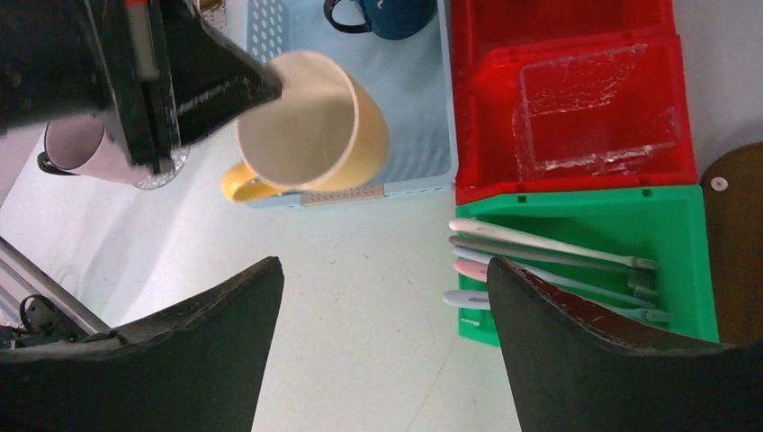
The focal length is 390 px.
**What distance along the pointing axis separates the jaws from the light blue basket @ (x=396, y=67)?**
Approximately 328 millimetres.

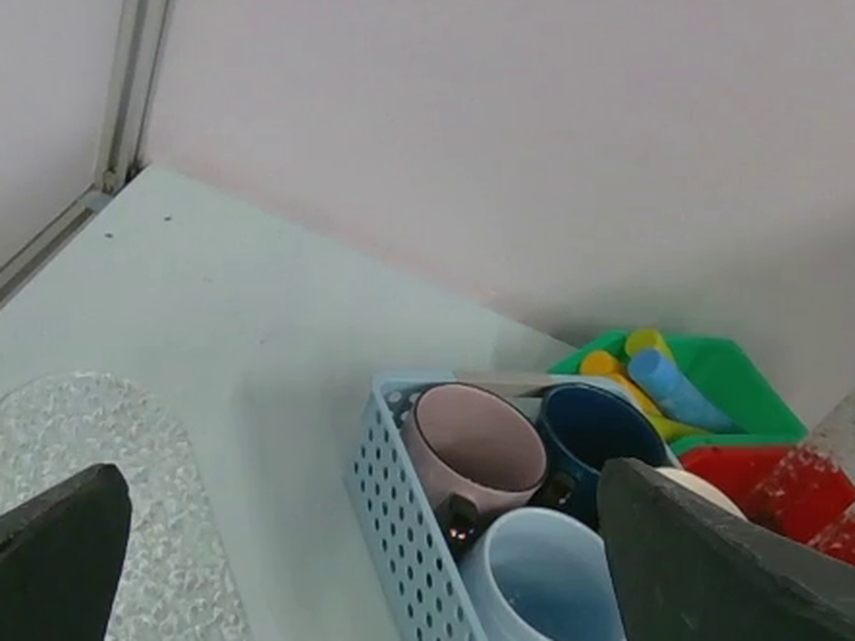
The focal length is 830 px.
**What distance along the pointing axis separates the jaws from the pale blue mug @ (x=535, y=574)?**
Approximately 140 millimetres.

